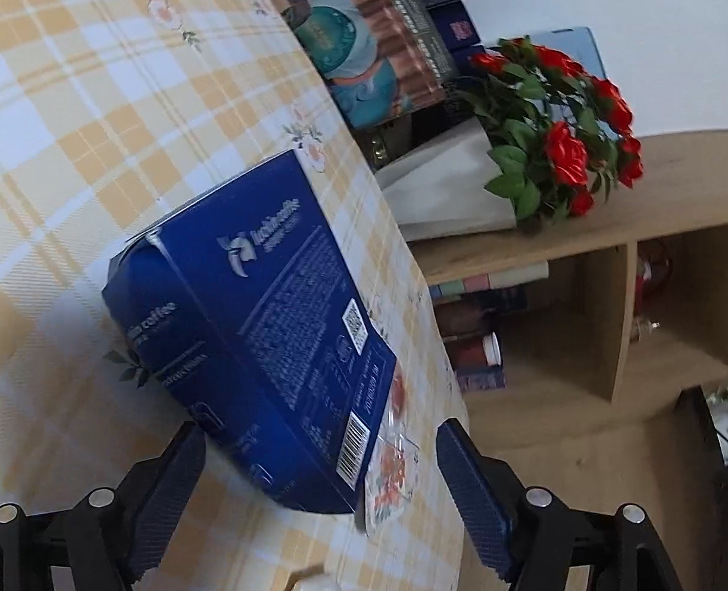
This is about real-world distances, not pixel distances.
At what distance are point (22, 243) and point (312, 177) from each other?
0.774 feet

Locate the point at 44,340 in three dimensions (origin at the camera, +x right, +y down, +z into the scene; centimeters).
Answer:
(-10.0, 1.2, 8.3)

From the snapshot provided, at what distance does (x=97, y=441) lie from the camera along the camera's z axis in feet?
0.300

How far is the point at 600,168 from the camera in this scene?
0.433 metres

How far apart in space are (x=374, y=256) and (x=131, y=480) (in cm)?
33.5

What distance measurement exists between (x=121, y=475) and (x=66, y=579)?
47 millimetres

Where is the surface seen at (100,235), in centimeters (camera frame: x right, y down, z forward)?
(-9.8, -2.5, 11.1)

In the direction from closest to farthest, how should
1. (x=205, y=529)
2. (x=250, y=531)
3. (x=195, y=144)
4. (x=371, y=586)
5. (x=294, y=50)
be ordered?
(x=205, y=529)
(x=250, y=531)
(x=195, y=144)
(x=371, y=586)
(x=294, y=50)

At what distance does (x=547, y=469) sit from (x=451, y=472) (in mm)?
827

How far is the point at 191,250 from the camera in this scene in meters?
0.101

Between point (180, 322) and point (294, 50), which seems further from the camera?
point (294, 50)

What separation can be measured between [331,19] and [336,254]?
0.340m

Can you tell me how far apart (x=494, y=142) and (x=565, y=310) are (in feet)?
2.113

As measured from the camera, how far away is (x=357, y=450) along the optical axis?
172 mm

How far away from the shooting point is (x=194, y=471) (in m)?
0.093

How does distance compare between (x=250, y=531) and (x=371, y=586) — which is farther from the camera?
(x=371, y=586)

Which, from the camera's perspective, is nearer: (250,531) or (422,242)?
(250,531)

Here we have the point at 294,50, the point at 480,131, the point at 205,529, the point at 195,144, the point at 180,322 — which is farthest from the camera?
the point at 480,131

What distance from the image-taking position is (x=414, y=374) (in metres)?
0.432

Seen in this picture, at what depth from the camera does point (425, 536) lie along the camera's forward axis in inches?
14.67

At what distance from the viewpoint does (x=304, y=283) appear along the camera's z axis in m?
0.163

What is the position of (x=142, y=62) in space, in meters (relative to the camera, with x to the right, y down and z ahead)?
(-0.111, -0.129, 0.139)

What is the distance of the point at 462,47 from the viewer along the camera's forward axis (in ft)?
1.765
